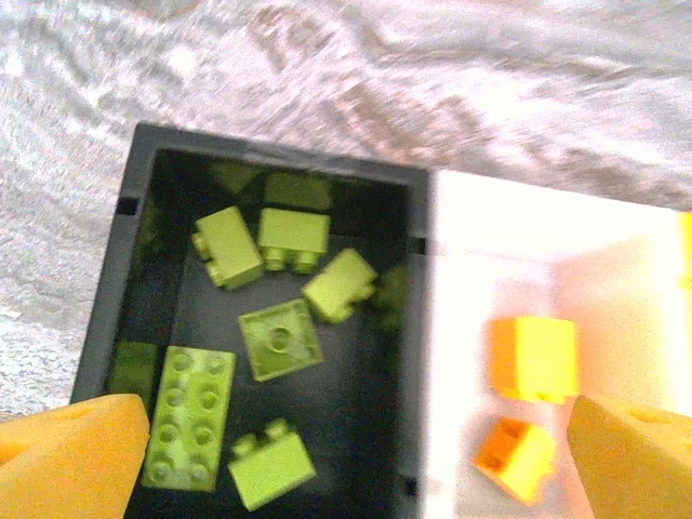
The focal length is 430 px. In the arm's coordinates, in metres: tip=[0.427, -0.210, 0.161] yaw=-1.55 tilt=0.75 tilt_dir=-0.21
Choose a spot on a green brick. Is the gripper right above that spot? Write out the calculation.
Green brick: pixel (184, 451)
Going straight down, the gripper lands at: (302, 398)
Offset right in the image ≈ -0.056 m
Offset up in the image ≈ -0.024 m
Image right, in the arm's axes = (cos(yaw), sin(yaw)) = (cos(-1.55), sin(-1.55)) = (0.021, -1.000)
Image up, in the arm's axes = (-sin(yaw), cos(yaw)) = (1.000, 0.021)
Move = offset right × image right + offset up × image up = -0.056 × (0.021, -1.000) + (-0.024) × (1.000, 0.021) = (-0.025, 0.055) m
Goal = tip + move = (0.427, -0.210) + (-0.025, 0.055) = (0.402, -0.155) m
Length of the move = √((-0.025)² + 0.055²) = 0.060 m
Lined up (within 0.02 m)? 0.060 ≥ 0.02, so no
